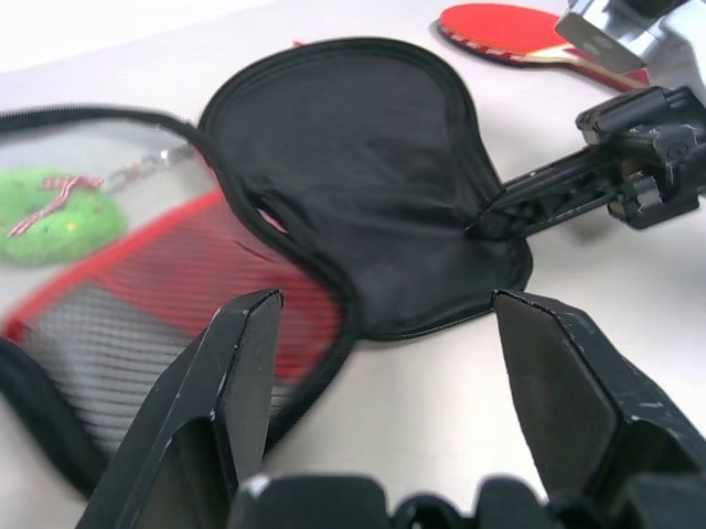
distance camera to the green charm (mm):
239
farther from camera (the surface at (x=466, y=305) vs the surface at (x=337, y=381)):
surface at (x=466, y=305)
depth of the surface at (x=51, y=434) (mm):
157
